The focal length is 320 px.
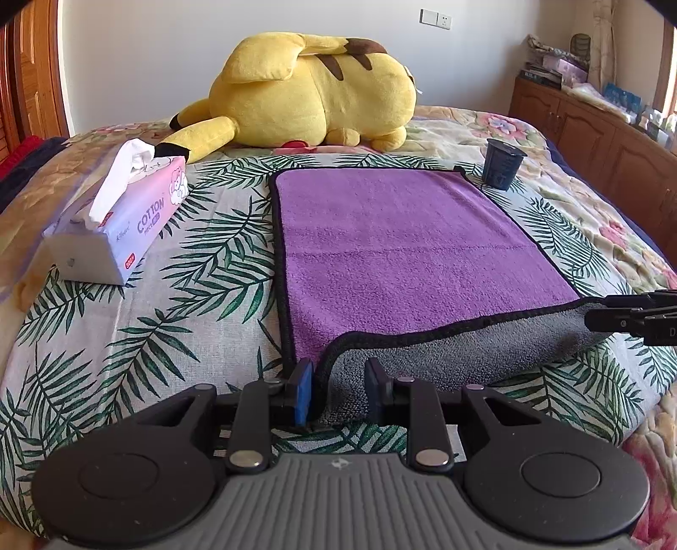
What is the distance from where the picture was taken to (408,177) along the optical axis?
38.1cm

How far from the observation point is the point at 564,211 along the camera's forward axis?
462mm

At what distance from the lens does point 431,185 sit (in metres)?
0.37

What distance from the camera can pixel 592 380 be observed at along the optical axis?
0.18 m

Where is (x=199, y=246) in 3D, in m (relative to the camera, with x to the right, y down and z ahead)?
(-0.123, -0.040, 0.251)

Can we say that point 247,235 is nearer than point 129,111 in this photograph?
Yes

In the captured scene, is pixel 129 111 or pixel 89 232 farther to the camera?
pixel 129 111

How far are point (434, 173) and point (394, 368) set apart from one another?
335 mm

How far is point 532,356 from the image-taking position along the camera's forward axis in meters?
0.18

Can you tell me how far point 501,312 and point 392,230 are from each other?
12.2cm

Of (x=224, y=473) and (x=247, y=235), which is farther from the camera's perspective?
(x=247, y=235)

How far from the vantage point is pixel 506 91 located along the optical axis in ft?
4.42

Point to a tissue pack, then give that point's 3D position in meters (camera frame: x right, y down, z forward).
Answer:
[122, 215], at (-0.169, -0.059, 0.195)

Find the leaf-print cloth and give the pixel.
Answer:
[169,321]

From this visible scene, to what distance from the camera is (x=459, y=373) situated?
0.17 metres

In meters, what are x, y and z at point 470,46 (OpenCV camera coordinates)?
(0.669, -1.274, 1.151)

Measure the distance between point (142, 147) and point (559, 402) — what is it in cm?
40.5

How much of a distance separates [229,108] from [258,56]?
9.7 centimetres

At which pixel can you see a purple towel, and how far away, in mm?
(402, 249), 264 mm

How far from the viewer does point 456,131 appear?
683mm

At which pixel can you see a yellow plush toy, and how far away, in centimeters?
[313,93], 44.5 centimeters
